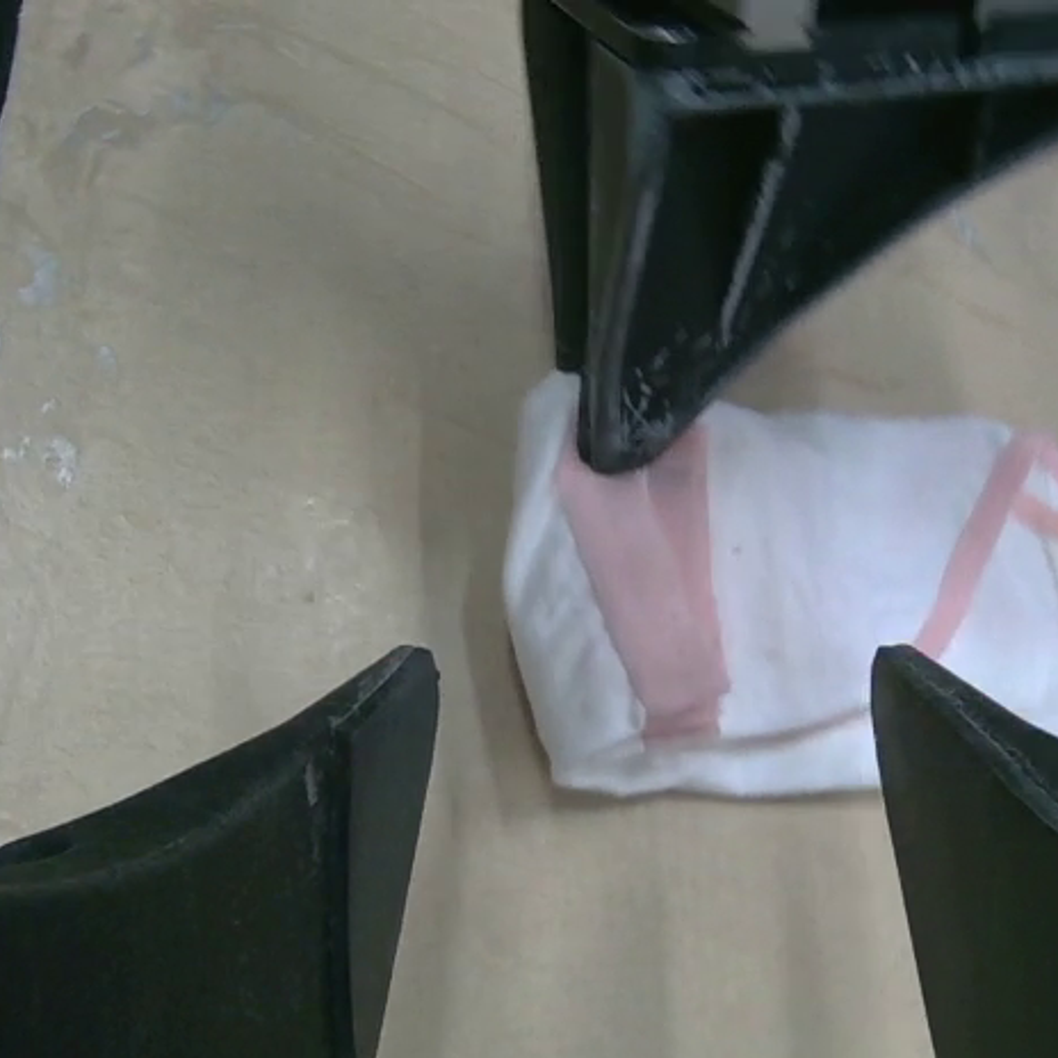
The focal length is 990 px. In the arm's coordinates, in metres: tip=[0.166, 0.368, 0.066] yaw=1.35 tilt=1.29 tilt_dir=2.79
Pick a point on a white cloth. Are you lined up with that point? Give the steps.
White cloth: at (824, 536)
Where the gripper would land, going straight down: (573, 714)
Gap right in the picture ≈ 0.063 m
Gap up in the picture ≈ 0.049 m
Picture right, in the arm's axes = (cos(yaw), sin(yaw)) = (cos(1.35), sin(1.35)) = (0.219, 0.976)
Picture up, in the arm's axes = (-sin(yaw), cos(yaw)) = (-0.976, 0.219)
Move = gap right × picture right + gap up × picture up = 0.063 × (0.219, 0.976) + 0.049 × (-0.976, 0.219) = (-0.034, 0.072) m
Goal = tip + move = (0.166, 0.368) + (-0.034, 0.072) = (0.132, 0.440) m
Length of the move = √((-0.034)² + 0.072²) = 0.080 m
Lined up (within 0.02 m)? 0.080 ≥ 0.02, so no
